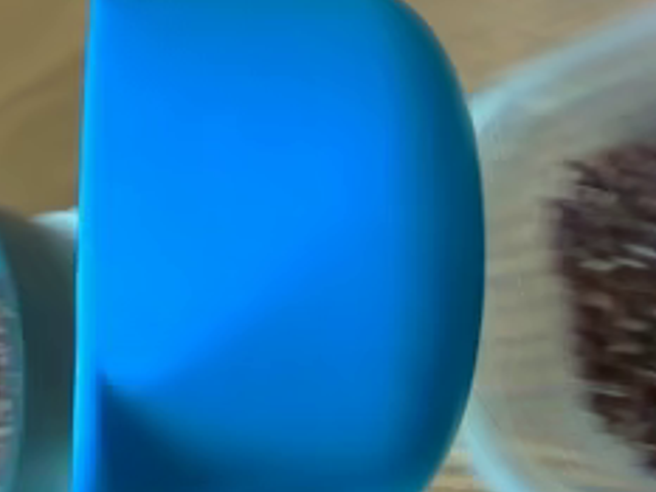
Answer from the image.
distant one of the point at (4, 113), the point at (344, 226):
the point at (4, 113)
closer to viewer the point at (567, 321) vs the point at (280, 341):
the point at (280, 341)
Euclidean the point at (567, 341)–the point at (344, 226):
18.2 centimetres
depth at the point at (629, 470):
26.0 centimetres
